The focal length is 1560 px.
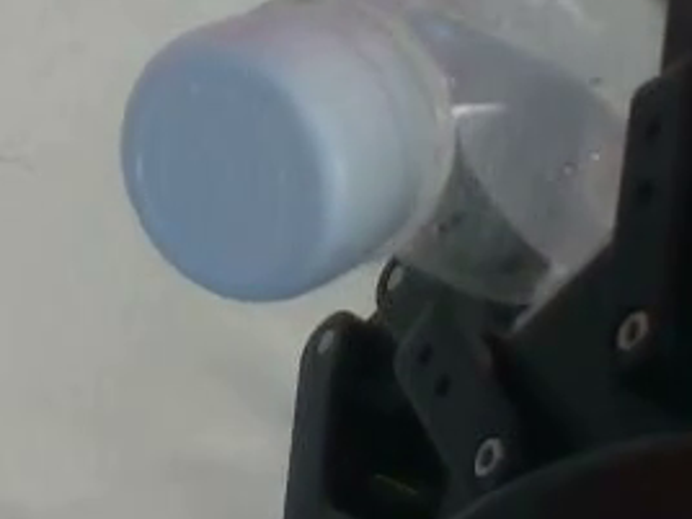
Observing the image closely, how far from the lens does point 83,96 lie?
0.488m

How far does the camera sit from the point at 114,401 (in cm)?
63.6

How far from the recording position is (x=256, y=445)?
72.5cm

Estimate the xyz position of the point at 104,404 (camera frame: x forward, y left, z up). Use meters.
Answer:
(0.634, 0.097, -0.058)

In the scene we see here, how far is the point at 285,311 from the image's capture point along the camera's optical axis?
0.644 meters

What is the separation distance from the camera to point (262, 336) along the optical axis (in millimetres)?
652

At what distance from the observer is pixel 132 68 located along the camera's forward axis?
488 millimetres

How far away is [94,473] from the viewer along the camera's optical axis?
26.53 inches

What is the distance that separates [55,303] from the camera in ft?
1.855

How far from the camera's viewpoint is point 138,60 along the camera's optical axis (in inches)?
19.14

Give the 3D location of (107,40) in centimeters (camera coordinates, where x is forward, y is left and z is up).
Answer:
(47.3, 7.2, 6.6)
